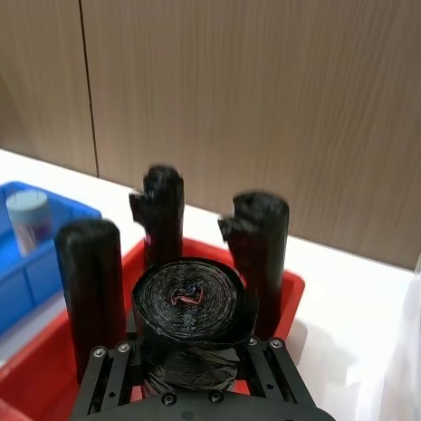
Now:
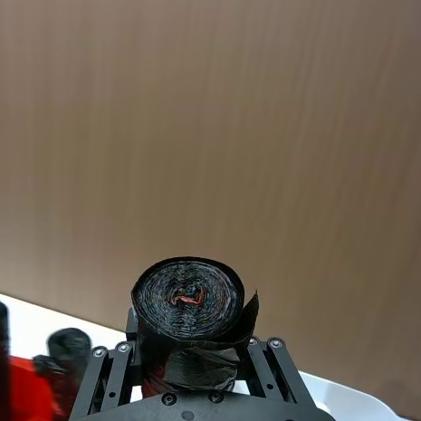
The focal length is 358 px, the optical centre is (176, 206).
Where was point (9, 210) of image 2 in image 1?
[155, 102]
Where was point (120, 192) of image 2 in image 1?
[284, 64]
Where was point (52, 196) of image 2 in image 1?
[201, 79]
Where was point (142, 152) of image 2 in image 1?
[316, 6]
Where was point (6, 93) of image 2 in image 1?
out of view
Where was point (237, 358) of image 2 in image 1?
on the gripper
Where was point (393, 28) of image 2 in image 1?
out of view
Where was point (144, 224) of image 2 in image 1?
[311, 102]
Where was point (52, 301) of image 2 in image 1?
[199, 200]
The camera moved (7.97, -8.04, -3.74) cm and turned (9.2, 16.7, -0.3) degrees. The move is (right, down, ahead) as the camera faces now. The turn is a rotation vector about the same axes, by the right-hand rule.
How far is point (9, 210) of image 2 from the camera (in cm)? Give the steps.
Same point in image 1: (155, 102)
Lens distortion: small
Without the rotation = (155, 102) rotated by (-9.2, -16.7, 0.3) degrees = (48, 158)
Disparity in y = 158 − 210 = -52 px
Pixels from centre = 158 − 206 = -48 px
Depth = (focal length × move down − pixels from centre × move ahead) ÷ disparity = (358 × (-8.04) − (-48) × (-3.74)) ÷ (-52) = (-2878.32 − 179.52) ÷ (-52) = -3057.84 ÷ (-52) = 58.8 cm
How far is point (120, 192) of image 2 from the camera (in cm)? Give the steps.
Same point in image 1: (284, 64)
Lens distortion: small
Without the rotation = (284, 64) rotated by (-9.2, -16.7, 0.3) degrees = (174, 132)
Disparity in y = 132 − 192 = -60 px
Pixels from centre = 132 − 206 = -74 px
Depth = (focal length × move down − pixels from centre × move ahead) ÷ disparity = (358 × (-8.04) − (-74) × (-3.74)) ÷ (-60) = (-2878.32 − 276.76) ÷ (-60) = -3155.08 ÷ (-60) = 52.6 cm
